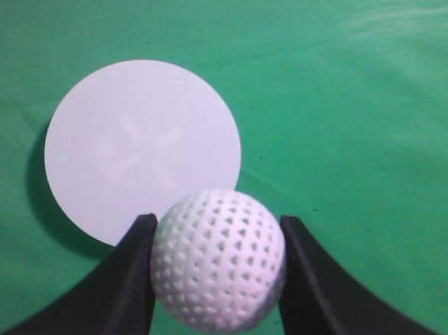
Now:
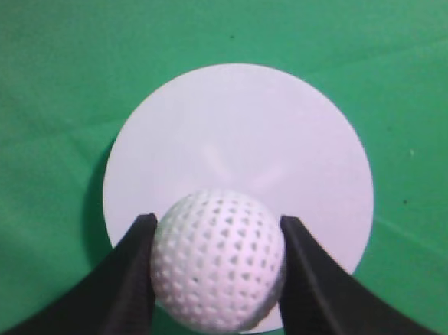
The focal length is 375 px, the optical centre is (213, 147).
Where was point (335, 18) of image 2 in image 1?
[218, 34]
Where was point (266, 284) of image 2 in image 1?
moved
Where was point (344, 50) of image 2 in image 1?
[224, 55]
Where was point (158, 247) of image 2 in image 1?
moved
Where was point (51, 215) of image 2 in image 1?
[2, 171]
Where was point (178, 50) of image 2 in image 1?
[108, 50]
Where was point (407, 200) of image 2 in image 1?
[263, 156]
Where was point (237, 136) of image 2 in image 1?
[148, 110]
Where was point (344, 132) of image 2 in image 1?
[222, 109]
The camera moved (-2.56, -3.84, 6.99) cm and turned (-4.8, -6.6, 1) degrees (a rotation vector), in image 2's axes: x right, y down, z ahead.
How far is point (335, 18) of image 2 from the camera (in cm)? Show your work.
In image 1: (218, 34)
Lens distortion: small
With the camera's turn undone = (218, 34) rotated by (4.8, 6.6, -1) degrees = (260, -3)
Disparity in x = 260 - 335 = -75 px
Pixels from centre = 260 - 213 = 47 px
Depth = (focal length · move right - pixels from centre · move ahead) / disparity = (375 · (-2.56) - 47 · 6.99) / (-75) = (-960 - 328.53) / (-75) = -1288.53 / (-75) = 17.2 cm
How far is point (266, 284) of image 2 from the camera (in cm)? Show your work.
In image 1: it moved, so can't triangulate
Estimated depth ≈ 9.5 cm
